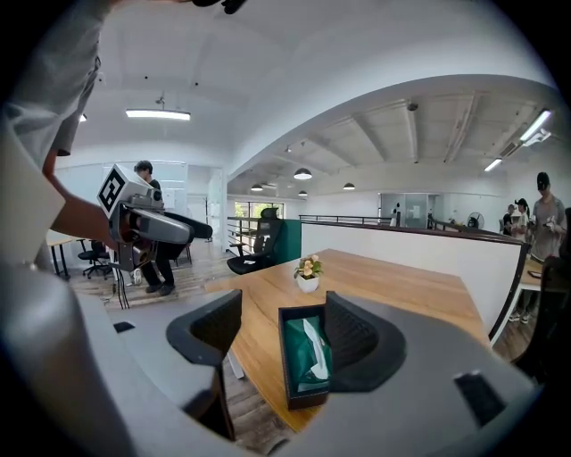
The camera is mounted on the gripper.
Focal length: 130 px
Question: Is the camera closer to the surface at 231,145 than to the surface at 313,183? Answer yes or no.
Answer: Yes

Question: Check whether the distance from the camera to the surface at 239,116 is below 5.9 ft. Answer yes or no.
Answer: No

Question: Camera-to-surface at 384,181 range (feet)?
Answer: 16.1 ft

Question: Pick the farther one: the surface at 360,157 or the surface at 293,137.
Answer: The surface at 360,157

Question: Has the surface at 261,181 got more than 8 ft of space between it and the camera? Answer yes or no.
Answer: Yes

